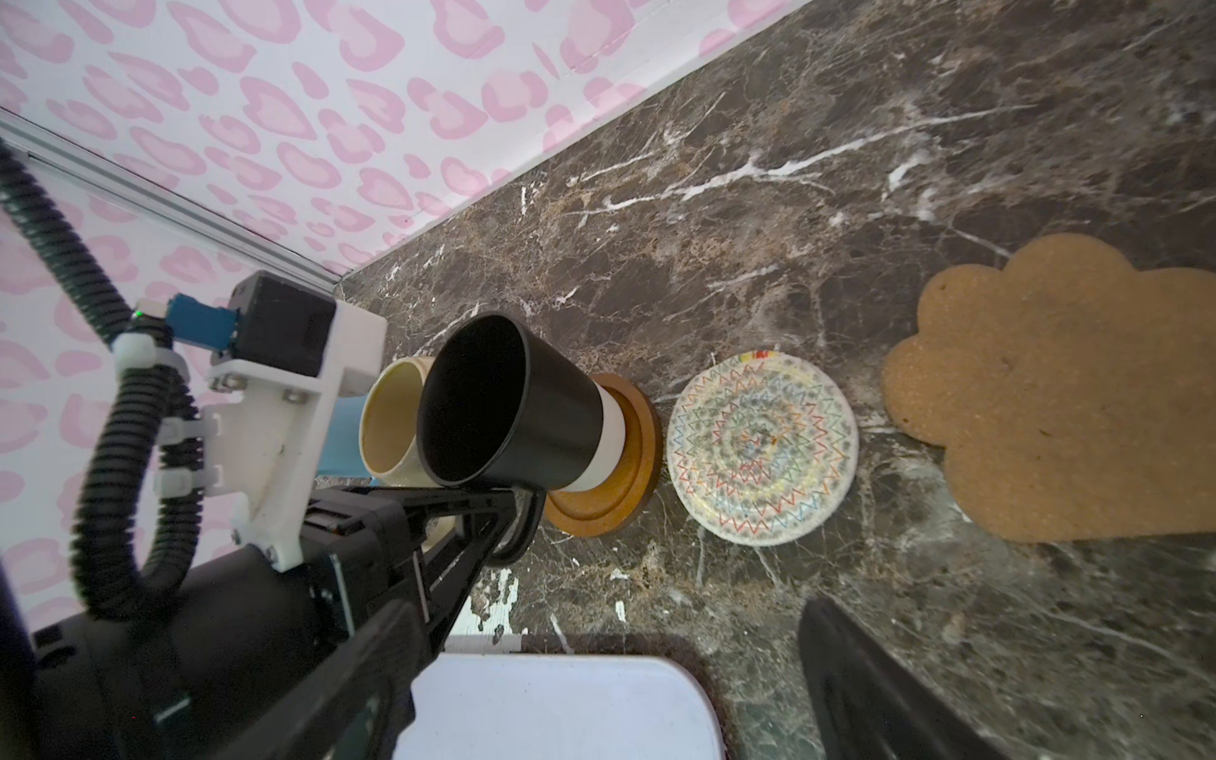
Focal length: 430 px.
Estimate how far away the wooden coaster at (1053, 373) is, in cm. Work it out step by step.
True size ≈ 12.5 cm
Edge pixels: (1049, 235), (1049, 541)
Size in the image = 541 - 235 = 306 px
Depth = focal length * true size / size in the image = 430 * 12.5 / 306 = 17.6 cm
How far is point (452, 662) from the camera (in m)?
0.335
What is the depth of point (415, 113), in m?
0.477
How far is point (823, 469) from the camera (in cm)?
21.9
